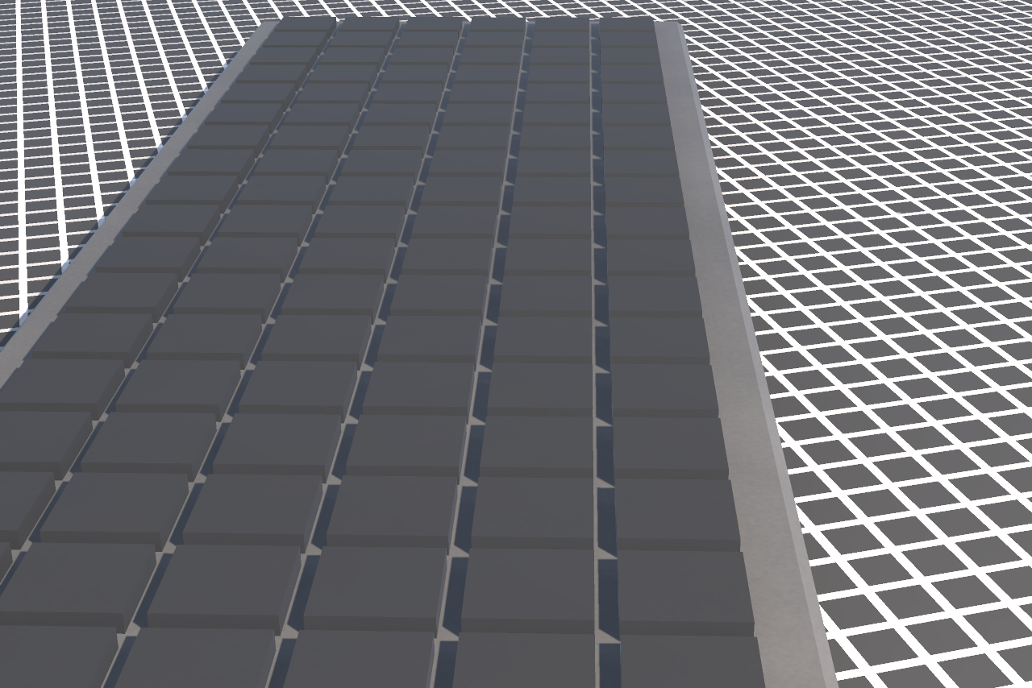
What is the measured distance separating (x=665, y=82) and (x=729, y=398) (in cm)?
19.0

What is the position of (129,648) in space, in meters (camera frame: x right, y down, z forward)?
(-0.046, 0.037, 0.195)

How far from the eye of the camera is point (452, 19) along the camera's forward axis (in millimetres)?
485

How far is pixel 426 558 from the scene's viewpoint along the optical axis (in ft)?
0.680

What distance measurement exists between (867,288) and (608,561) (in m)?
0.142

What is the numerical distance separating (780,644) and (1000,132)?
274mm

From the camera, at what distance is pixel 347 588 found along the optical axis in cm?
20.1

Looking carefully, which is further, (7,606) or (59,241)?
(59,241)

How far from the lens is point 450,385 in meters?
0.254

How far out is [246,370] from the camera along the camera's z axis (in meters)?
0.267

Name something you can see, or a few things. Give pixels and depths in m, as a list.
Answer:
- keyboard (409, 387): 0.254 m

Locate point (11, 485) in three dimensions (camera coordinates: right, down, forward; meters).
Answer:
(-0.070, 0.020, 0.226)

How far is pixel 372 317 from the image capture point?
28.3 cm

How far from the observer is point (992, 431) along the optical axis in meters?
0.275

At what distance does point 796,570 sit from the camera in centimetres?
21.0

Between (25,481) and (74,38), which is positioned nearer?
(25,481)

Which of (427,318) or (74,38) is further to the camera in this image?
(74,38)

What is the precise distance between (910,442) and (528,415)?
0.069m
